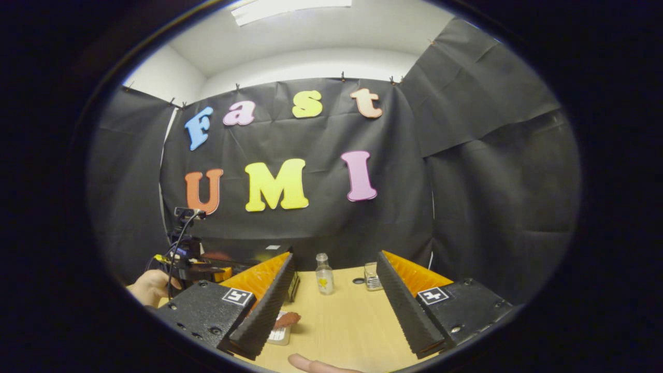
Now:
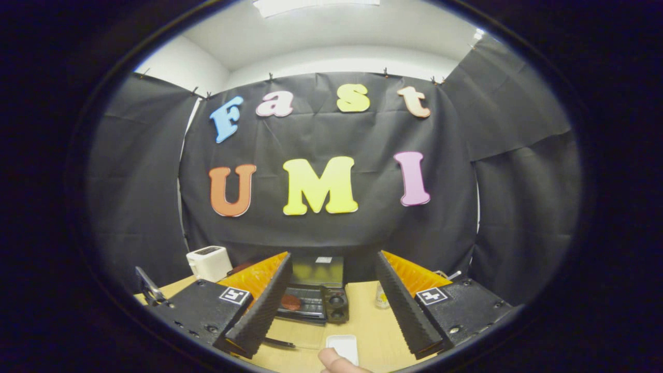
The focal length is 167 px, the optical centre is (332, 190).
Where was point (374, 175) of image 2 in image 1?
[324, 174]
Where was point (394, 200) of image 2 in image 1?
[342, 196]
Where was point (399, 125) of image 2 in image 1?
[349, 127]
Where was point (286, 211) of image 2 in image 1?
[247, 208]
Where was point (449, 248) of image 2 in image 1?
[404, 240]
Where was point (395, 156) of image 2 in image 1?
[342, 156]
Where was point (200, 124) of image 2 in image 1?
[177, 133]
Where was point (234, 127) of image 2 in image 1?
[205, 136]
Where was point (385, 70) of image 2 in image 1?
[342, 74]
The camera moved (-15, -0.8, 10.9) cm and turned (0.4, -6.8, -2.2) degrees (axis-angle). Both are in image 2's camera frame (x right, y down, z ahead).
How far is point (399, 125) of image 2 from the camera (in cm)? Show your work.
In image 1: (349, 127)
Lens distortion: too large to triangulate
Depth by eye ≈ 82.4 cm
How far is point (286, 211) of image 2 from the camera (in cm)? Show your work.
In image 1: (247, 208)
Lens distortion: too large to triangulate
Depth by eye ≈ 79.8 cm
